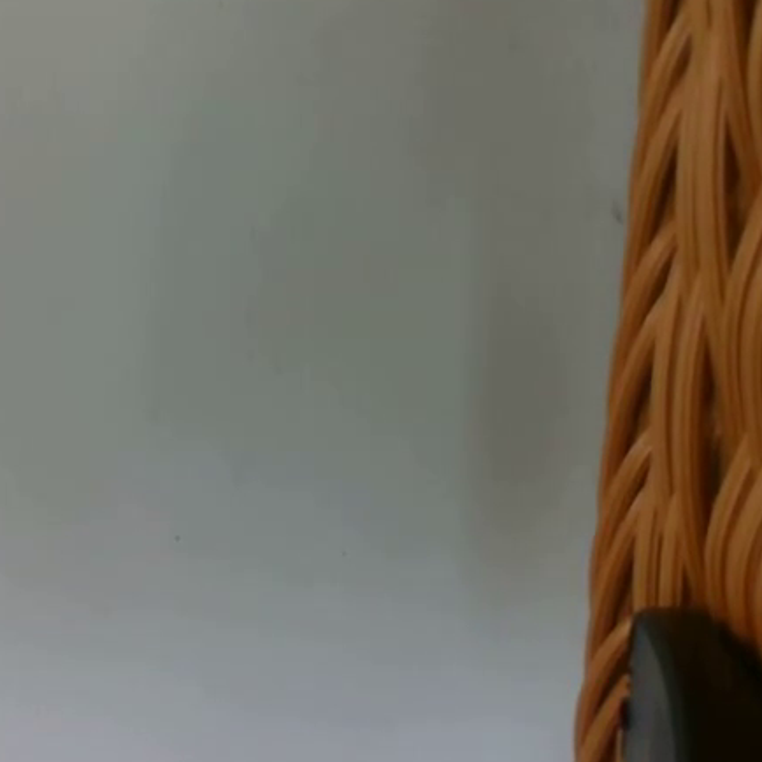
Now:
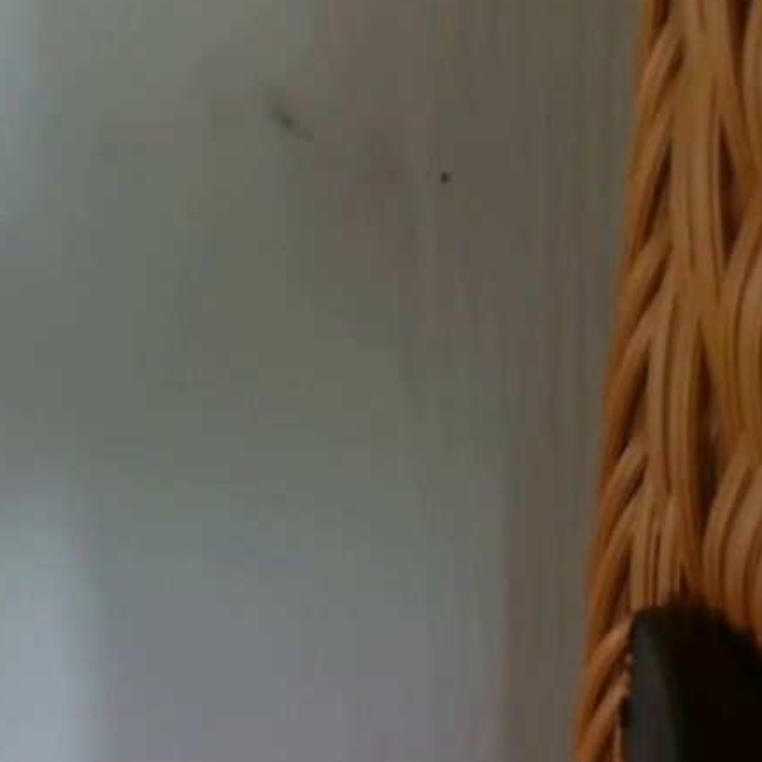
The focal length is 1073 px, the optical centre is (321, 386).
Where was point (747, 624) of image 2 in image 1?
moved
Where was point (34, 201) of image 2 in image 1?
[497, 248]
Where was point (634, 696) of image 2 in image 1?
on the gripper
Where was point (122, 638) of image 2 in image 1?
[481, 479]
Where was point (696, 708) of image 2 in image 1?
on the gripper
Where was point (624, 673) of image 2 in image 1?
on the gripper
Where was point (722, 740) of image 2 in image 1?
on the gripper
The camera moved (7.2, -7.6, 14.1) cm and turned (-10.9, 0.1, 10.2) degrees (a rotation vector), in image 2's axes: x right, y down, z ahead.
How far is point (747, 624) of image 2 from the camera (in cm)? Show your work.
Same point in image 1: it moved, so can't triangulate
Depth ~ 11.7 cm
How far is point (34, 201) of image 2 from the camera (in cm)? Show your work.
Same point in image 1: (497, 248)
Lens distortion: small
With the camera's turn undone = (497, 248) rotated by (10.9, -0.1, -10.2) degrees = (456, 3)
Disparity in x = 456 - 34 = 422 px
Pixels from centre = 456 - 321 = 135 px
Depth = (focal length * move right - pixels from centre * move ahead) / disparity = (1073 * 7.2 - 135 * 14.1) / 422 = (7725.6 - 1903.5) / 422 = 5822.1 / 422 = 13.8 cm
